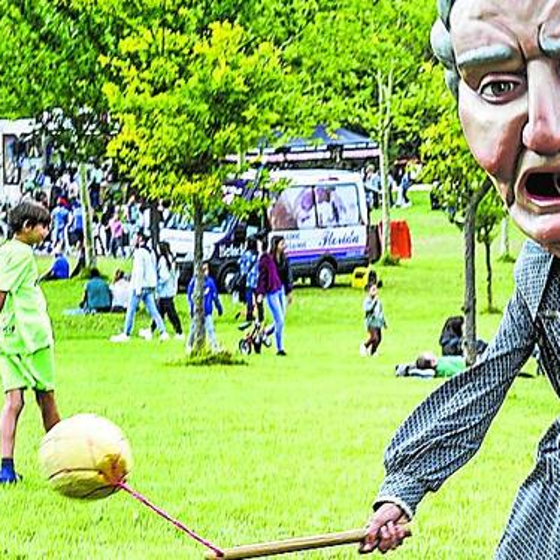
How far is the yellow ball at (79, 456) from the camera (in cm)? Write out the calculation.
Opposite edges: (38, 456), (132, 456)
Actual span ≈ 25.9 cm
Span in pixels = 132 - 38 = 94 px
Focal length ≈ 1760 px
Depth = focal length · actual span / span in pixels = 1760 · 25.9 / 94 = 484.9 cm
